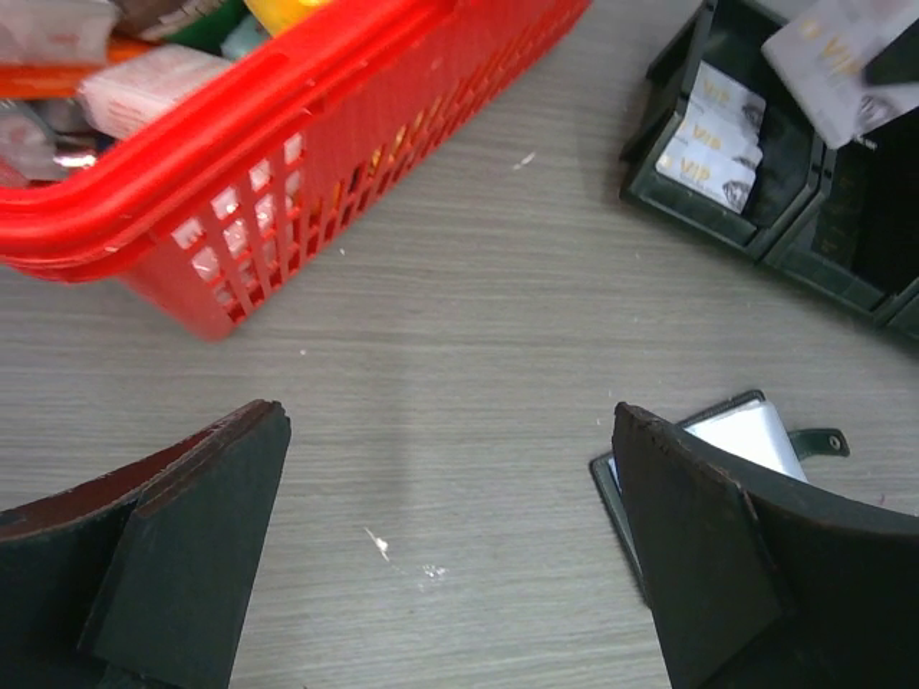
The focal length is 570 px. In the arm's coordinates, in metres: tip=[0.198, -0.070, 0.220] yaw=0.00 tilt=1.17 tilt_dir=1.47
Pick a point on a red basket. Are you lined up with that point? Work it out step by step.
Red basket: pixel (263, 142)
Spot straight below the gripper: (367, 469)
Offset right in the image ≈ -0.051 m
Offset up in the image ≈ 0.061 m
Image right, in the arm's axes = (cos(yaw), sin(yaw)) = (cos(0.00), sin(0.00)) = (1.000, 0.000)
Image up, in the arm's axes = (-sin(yaw), cos(yaw)) = (0.000, 1.000)
Move = offset right × image right + offset up × image up = -0.051 × (1.000, 0.000) + 0.061 × (0.000, 1.000) = (-0.051, 0.061) m
Goal = tip + move = (0.198, -0.070) + (-0.051, 0.061) = (0.147, -0.009) m
Distance to move = √((-0.051)² + 0.061²) = 0.080 m
Lined up (within 0.02 m)? 0.080 ≥ 0.02, so no
